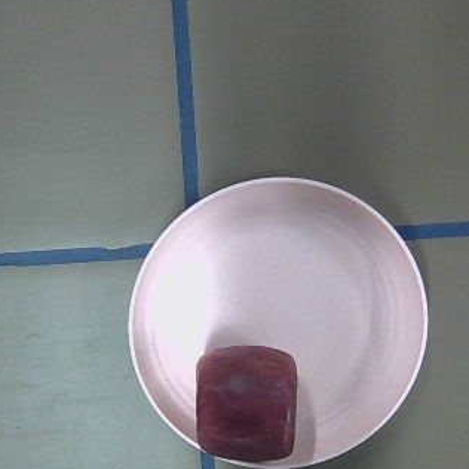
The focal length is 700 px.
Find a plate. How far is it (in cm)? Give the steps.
Position in the image: (290, 266)
Endpoints: (129, 323), (426, 323)
Size in pixels = 426 - 129 = 297 px
Real size ≈ 19.5 cm
Depth = focal length · real size / size in pixels = 700 · 19.5 / 297 = 46.0 cm
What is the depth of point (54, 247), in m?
0.475
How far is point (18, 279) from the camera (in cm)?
48.1
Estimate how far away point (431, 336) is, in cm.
48.4
